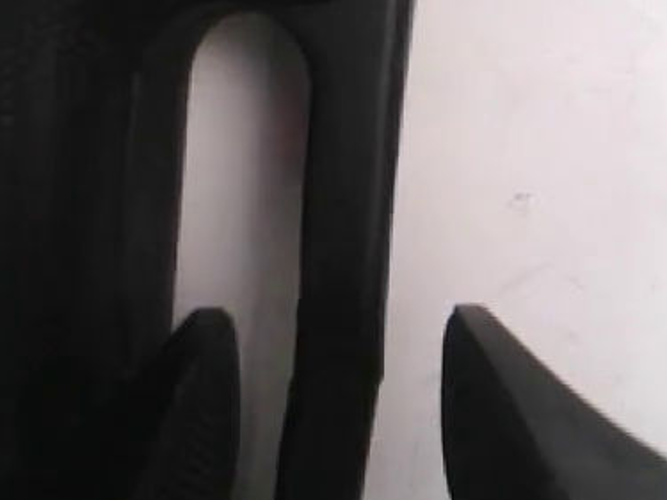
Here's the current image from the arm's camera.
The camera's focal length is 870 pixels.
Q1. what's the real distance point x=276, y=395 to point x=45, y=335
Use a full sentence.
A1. Taking depth into account, point x=276, y=395 and point x=45, y=335 are 6.6 cm apart.

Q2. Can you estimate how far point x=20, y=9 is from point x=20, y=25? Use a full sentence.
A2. As the crow flies, point x=20, y=25 to point x=20, y=9 is 0.2 cm.

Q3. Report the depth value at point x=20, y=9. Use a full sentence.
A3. The distance between the lens and point x=20, y=9 is 10.8 cm.

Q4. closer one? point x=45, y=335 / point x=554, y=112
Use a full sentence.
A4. In the depth comparison of point x=45, y=335 and point x=554, y=112, the closer one is point x=45, y=335.

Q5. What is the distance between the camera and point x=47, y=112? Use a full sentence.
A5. The camera depth at point x=47, y=112 is 11.1 cm.

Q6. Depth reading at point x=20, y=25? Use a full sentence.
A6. The range from the camera to point x=20, y=25 is 10.8 cm.

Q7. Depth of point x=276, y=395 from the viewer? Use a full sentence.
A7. Seen from the camera, point x=276, y=395 lies at a depth of 17.4 cm.

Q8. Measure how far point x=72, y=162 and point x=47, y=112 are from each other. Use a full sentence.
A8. Point x=72, y=162 and point x=47, y=112 are 0.7 cm apart.

